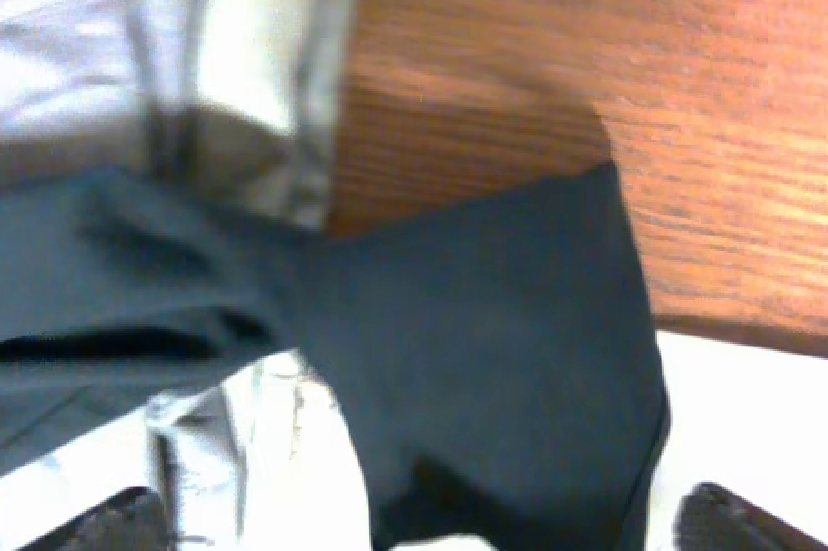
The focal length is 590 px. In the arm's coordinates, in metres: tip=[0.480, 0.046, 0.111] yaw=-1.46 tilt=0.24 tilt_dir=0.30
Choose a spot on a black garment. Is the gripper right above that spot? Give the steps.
Black garment: at (51, 299)
Going straight down, the gripper lands at: (436, 339)
Gap right in the image ≈ -0.113 m
Gap up in the image ≈ 0.018 m
Image right, in the arm's axes = (cos(yaw), sin(yaw)) = (cos(-1.46), sin(-1.46)) = (0.111, -0.994)
Image up, in the arm's axes = (-sin(yaw), cos(yaw)) = (0.994, 0.111)
Move = gap right × image right + gap up × image up = -0.113 × (0.111, -0.994) + 0.018 × (0.994, 0.111) = (0.005, 0.114) m
Target = tip + move = (0.480, 0.046) + (0.005, 0.114) = (0.485, 0.160) m
Distance to move = √(0.005² + 0.114²) = 0.114 m
Lined up (within 0.02 m)? 0.114 ≥ 0.02, so no
